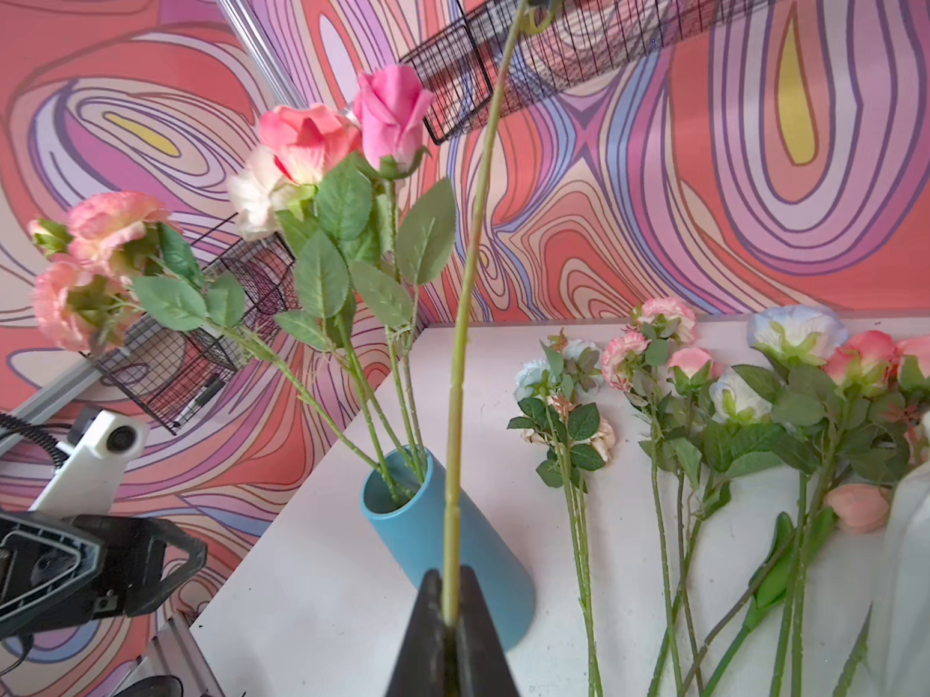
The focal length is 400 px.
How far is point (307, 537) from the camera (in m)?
0.673
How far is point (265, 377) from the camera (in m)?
0.803
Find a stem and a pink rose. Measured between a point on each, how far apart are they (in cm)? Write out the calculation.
Stem: at (852, 664), depth ~ 29.4 cm
Pink rose: at (312, 138), depth ~ 28.1 cm
Difference across the image ~ 52.5 cm
Depth difference = 29.4 - 28.1 = 1.3 cm
Straight-line distance = sqrt(difference across the image**2 + depth difference**2) = sqrt(52.5**2 + 1.3**2) = 52.5 cm
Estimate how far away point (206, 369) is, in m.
0.678
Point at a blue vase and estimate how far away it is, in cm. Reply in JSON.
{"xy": [408, 526], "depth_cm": 31.9}
